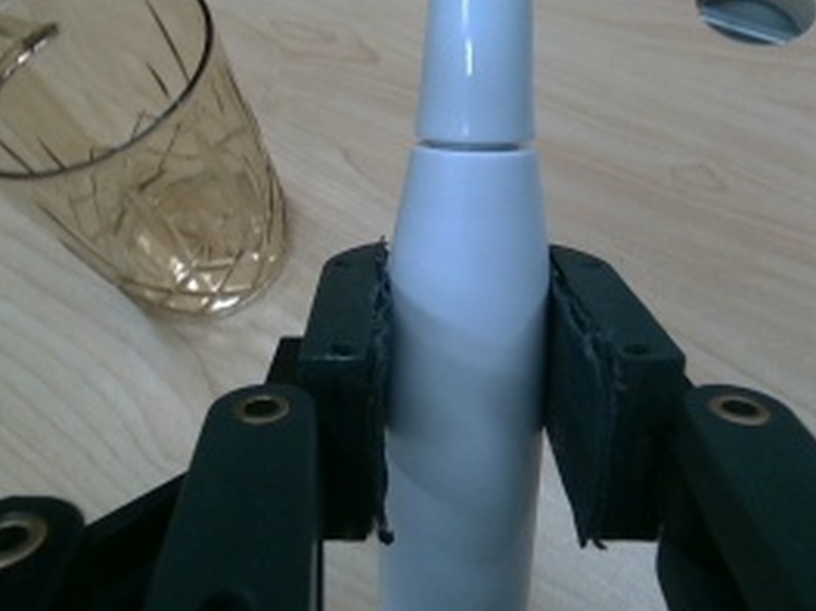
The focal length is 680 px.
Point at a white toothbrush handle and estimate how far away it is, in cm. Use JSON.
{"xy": [466, 336], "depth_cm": 8.7}
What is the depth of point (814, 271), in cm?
23.7
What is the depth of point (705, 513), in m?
0.062
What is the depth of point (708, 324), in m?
0.232
